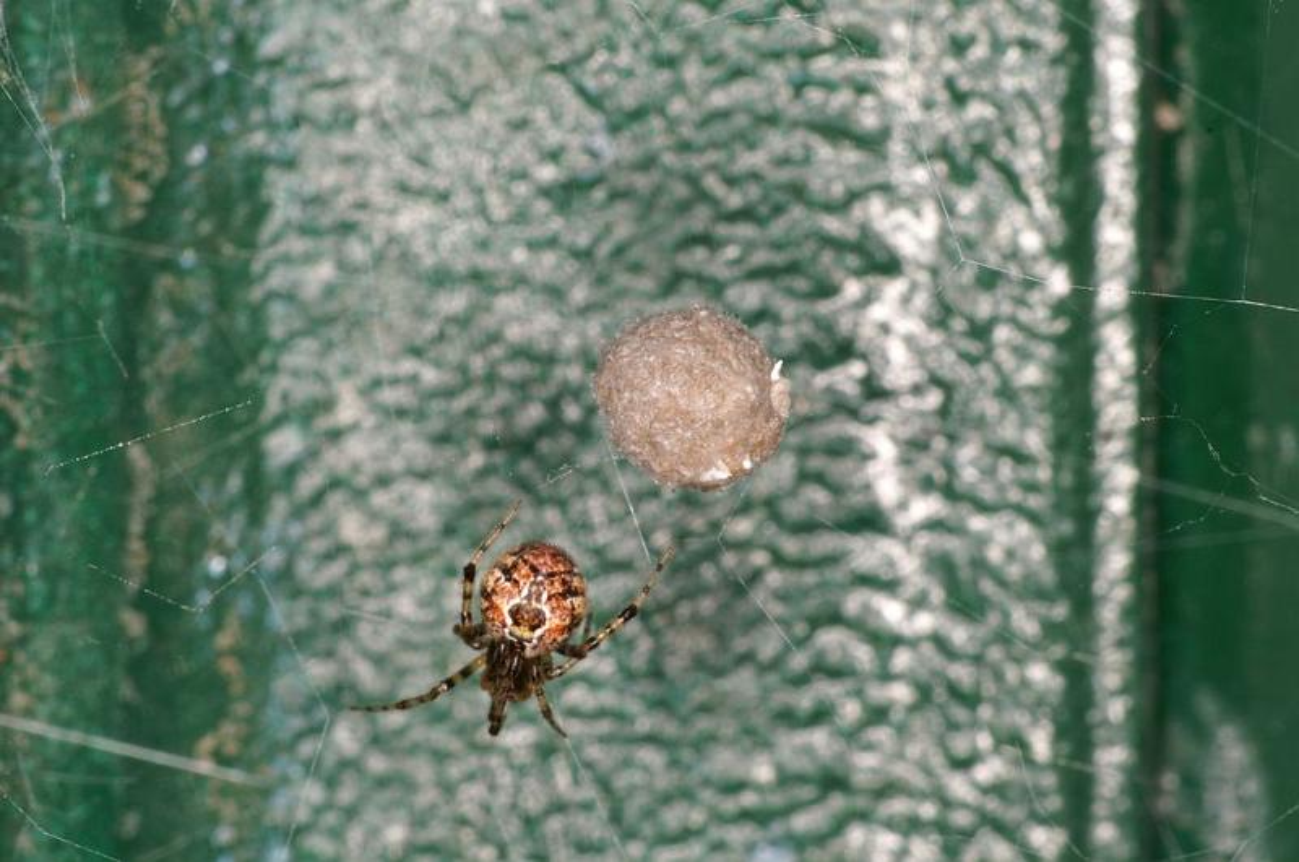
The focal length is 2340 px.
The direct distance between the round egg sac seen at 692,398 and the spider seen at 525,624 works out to 1.4 cm.
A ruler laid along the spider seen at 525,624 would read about 1.4 cm.
